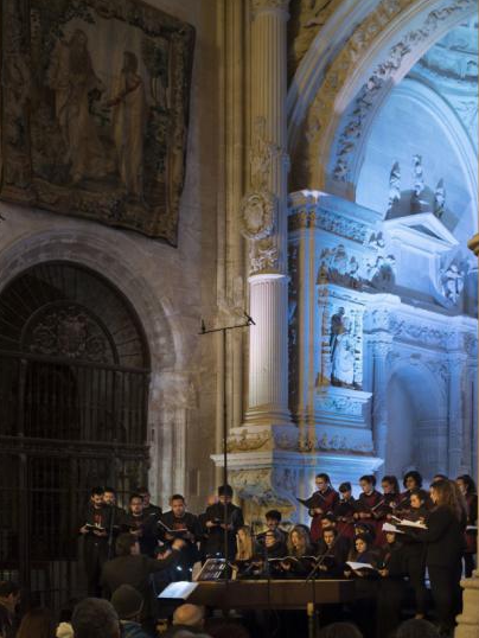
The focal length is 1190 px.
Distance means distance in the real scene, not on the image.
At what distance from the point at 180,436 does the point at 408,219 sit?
5867mm

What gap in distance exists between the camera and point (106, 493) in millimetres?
14051

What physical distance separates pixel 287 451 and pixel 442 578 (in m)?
5.83

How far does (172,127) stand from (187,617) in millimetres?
11550

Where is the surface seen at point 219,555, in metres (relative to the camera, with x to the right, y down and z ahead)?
(-0.24, 2.88, 14.42)

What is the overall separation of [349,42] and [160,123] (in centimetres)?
305

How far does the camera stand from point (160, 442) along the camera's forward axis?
17279 millimetres

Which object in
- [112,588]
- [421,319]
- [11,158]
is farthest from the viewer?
[421,319]

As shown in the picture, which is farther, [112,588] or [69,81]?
[69,81]

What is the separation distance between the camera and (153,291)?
680 inches

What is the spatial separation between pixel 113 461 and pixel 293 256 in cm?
404

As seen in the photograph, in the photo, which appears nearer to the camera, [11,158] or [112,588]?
[112,588]

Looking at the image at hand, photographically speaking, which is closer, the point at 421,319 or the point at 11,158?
the point at 11,158

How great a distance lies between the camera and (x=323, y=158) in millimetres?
17750

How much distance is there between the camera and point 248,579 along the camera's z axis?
12265 mm

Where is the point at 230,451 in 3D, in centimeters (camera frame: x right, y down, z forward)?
(-13, 189, 1697)

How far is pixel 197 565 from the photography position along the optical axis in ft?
49.8

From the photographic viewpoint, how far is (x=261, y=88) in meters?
17.5

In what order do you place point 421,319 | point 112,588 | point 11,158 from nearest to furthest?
point 112,588 → point 11,158 → point 421,319

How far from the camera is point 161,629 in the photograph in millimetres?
12278

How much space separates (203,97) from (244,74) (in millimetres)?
730

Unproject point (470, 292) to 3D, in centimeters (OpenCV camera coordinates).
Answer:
(424, -49, 2181)

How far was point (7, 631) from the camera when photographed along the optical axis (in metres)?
7.75
